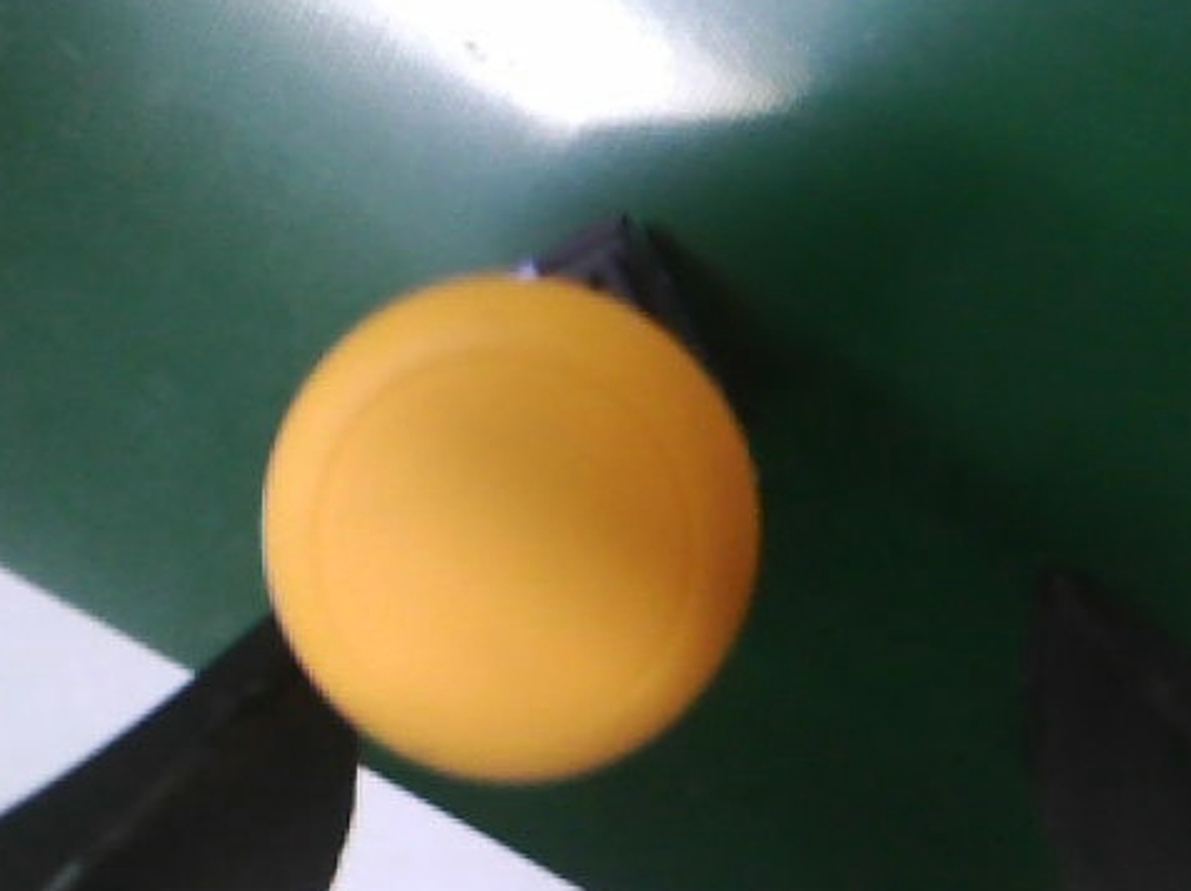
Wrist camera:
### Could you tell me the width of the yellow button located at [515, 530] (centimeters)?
3.4 cm

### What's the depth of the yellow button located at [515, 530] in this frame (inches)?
3.1 in

